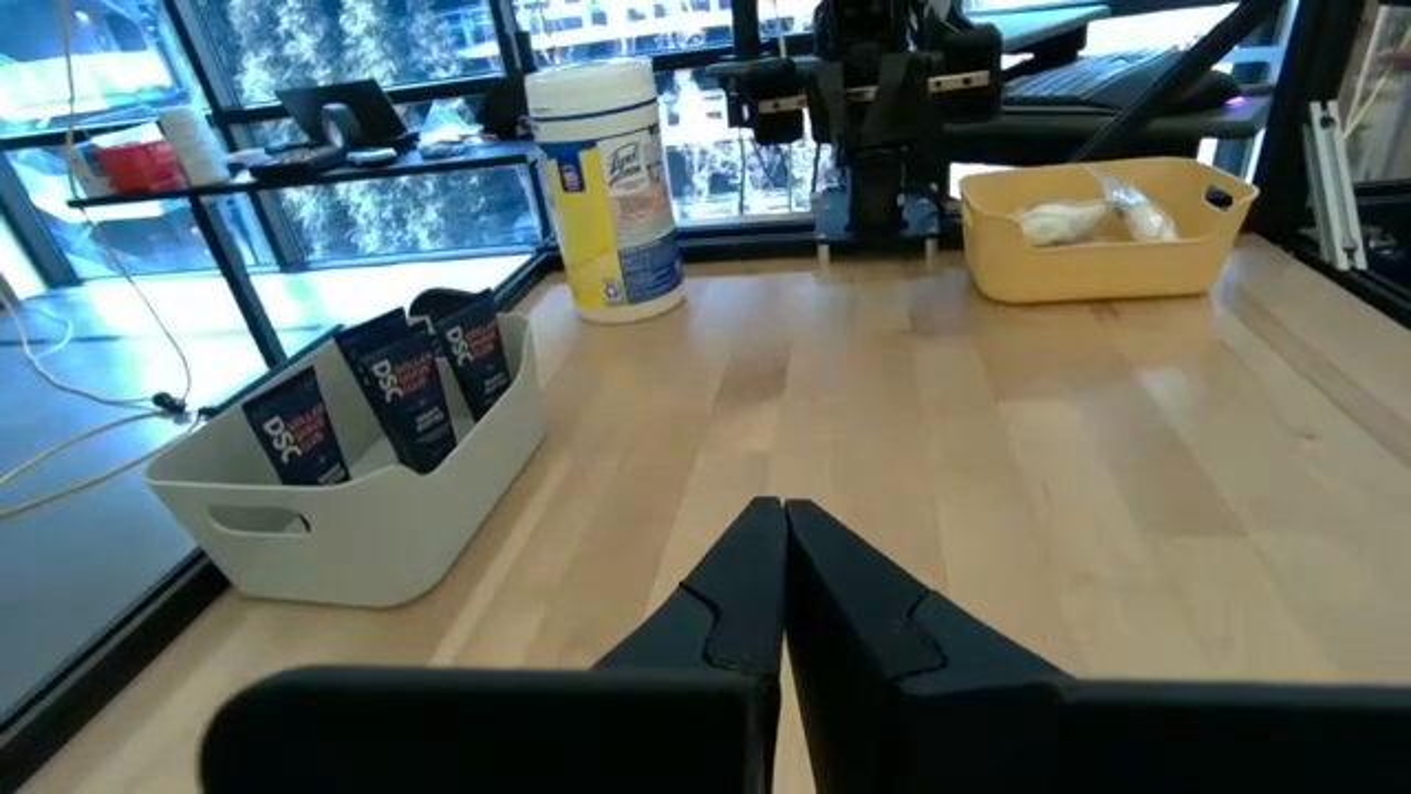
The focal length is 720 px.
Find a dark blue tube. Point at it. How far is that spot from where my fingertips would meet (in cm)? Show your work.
Where the fingertips would meet: pixel (778, 528), depth ≈ 11.0 cm
Dark blue tube: pixel (287, 411), depth ≈ 36.3 cm
Ahead = object depth - fingertip depth = 36.3 - 11.0 = 25.3 cm
Right of the fingertips ≈ -22.7 cm
Down from the fingertips ≈ -1.5 cm
Straight-line distance = √(ahead² + right² + down²) = √(25.3² + (-22.7)² + (-1.5)²) = 34.0 cm
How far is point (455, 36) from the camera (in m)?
3.214
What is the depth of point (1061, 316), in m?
0.561
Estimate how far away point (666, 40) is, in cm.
303.3
